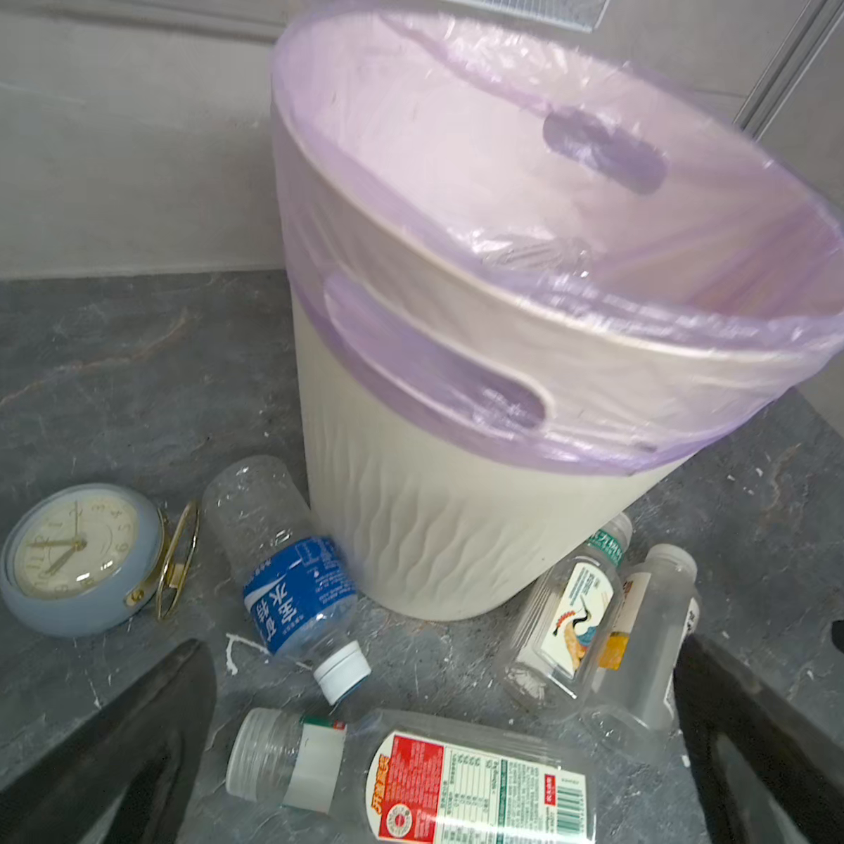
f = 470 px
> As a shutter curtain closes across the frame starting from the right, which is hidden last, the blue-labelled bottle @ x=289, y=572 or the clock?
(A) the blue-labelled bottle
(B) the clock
B
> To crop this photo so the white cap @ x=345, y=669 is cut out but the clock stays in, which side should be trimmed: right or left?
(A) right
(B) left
A
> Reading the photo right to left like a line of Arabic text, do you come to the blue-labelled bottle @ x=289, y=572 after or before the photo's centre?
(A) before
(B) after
B
